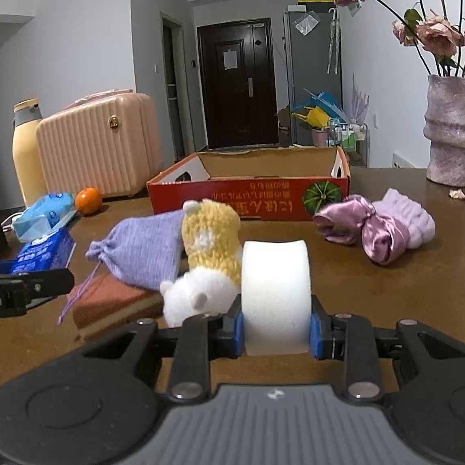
Which way, left or right, should the white round foam sponge be dragged across the image to reach the pink satin scrunchie?

right

Which horizontal direction in the frame leads the box seen at (268, 184) to the pink satin scrunchie?

right

width of the white round foam sponge more than 40 mm?

no

